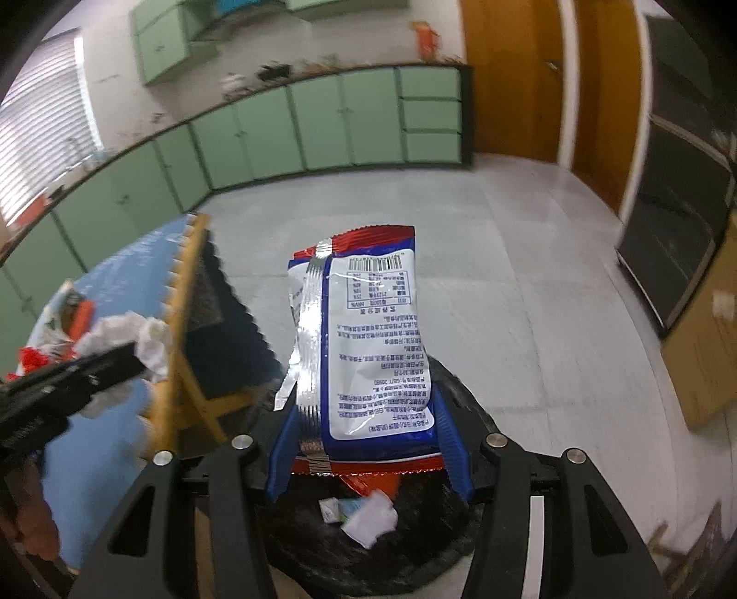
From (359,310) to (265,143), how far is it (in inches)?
86.49

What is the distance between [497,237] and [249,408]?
1.15 metres

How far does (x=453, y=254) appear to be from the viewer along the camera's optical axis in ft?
3.51

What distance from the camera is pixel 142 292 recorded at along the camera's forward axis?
0.891ft

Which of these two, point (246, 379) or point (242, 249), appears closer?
point (246, 379)

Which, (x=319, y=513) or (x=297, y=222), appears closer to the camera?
(x=319, y=513)

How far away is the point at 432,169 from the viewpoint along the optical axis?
1.76 metres

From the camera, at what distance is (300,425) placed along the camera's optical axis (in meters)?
0.10

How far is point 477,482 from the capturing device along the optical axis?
0.198 ft

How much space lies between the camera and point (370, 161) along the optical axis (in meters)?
1.78

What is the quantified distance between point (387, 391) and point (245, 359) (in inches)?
26.78

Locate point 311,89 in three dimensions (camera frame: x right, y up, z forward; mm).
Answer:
(-382, 1485, 1404)

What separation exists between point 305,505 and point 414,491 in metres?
0.20

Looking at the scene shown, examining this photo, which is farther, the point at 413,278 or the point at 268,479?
the point at 413,278

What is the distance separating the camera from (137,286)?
0.28m

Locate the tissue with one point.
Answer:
(125, 332)

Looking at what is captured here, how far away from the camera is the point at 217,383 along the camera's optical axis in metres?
0.64

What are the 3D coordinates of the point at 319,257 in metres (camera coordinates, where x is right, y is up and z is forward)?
(-0.025, 0.028, 0.139)
